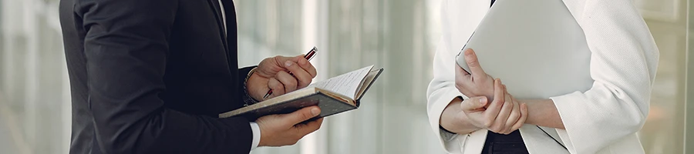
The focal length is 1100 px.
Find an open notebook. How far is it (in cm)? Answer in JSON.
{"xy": [318, 96], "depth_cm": 154.8}
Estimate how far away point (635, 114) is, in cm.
180.4
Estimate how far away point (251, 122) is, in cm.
166.8
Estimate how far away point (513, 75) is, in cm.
185.3
